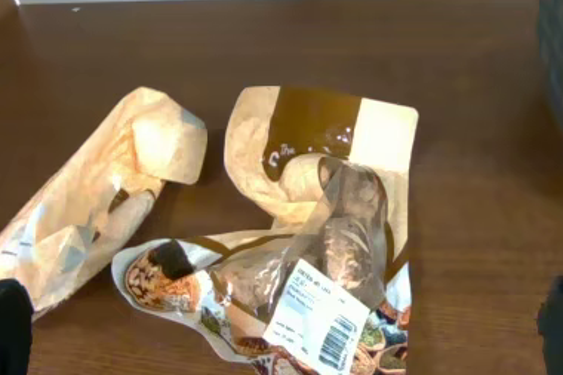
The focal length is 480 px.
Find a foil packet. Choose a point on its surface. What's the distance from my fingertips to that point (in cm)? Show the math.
Where the fingertips would meet: pixel (298, 306), depth ≈ 9.5 cm
Foil packet: pixel (62, 240), depth ≈ 24.5 cm
Forward = object depth − fingertip depth = 24.5 − 9.5 = 15.0 cm
Right of the fingertips ≈ -12.3 cm
Down from the fingertips ≈ 2.0 cm
Distance = √(forward² + right² + down²) = √(15.0² + (-12.3)² + 2.0²) = 19.5 cm
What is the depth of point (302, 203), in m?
0.285
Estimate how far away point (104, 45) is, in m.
0.560
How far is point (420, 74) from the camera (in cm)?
44.6
